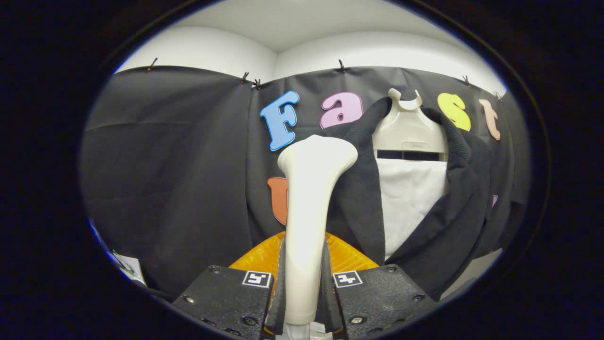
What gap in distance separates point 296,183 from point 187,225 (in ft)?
2.329

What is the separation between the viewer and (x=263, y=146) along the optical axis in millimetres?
810

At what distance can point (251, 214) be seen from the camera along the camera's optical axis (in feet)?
2.585

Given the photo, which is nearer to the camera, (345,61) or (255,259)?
(255,259)

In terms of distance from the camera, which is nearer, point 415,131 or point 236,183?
point 415,131

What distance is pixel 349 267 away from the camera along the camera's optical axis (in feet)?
0.242

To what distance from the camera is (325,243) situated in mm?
107

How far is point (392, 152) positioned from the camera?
198 mm

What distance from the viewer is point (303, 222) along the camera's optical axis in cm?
11.2

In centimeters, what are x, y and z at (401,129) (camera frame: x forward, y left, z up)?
(19.7, -15.1, 7.8)

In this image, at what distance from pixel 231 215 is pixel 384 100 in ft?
2.715

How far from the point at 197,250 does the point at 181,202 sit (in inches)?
11.62

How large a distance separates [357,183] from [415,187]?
0.091m

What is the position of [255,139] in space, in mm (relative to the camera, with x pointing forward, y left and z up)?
(817, 293, 215)

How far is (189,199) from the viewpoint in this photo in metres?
0.529

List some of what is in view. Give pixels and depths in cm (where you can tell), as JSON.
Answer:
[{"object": "white steamer", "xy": [308, 207], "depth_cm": 11.8}, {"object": "dark jacket", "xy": [452, 207]}, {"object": "pale hanger", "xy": [408, 129]}]

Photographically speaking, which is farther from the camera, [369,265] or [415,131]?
[415,131]

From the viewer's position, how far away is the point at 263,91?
847mm
